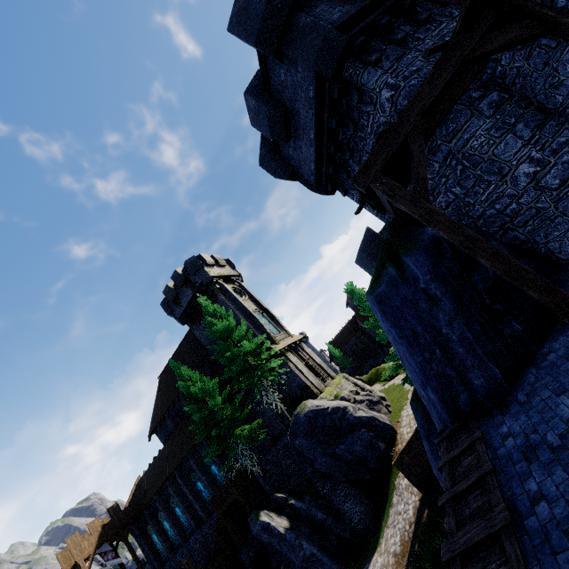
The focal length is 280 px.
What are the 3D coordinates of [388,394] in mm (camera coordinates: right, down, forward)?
(11161, 11831, 30656)

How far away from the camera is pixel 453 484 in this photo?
5062 mm

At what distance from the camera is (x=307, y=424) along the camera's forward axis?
67.9 feet

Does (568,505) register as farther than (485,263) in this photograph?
No

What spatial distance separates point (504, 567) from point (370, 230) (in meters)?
11.3

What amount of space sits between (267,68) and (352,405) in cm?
2128

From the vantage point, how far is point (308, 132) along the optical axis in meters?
9.76

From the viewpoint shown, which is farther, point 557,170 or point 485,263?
point 557,170

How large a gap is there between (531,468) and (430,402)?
3.64 m

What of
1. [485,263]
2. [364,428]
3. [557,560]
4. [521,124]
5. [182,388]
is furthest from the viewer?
[182,388]

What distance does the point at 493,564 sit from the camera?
337 centimetres

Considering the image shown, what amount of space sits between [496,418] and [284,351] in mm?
23789

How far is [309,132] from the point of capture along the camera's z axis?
31.9ft

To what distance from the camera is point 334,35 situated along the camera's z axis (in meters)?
7.08

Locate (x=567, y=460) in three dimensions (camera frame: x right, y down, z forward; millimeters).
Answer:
(3589, 2237, 3605)

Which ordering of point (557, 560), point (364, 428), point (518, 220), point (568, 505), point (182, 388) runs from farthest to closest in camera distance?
point (182, 388) → point (364, 428) → point (518, 220) → point (568, 505) → point (557, 560)

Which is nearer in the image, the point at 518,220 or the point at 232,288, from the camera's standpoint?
the point at 518,220

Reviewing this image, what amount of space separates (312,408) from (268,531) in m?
8.48

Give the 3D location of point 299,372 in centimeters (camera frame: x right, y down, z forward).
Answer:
(142, 846, 2750)

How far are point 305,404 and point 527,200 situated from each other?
18.9 m

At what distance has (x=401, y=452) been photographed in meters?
16.4

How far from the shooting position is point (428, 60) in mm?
7148

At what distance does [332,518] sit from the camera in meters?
20.3
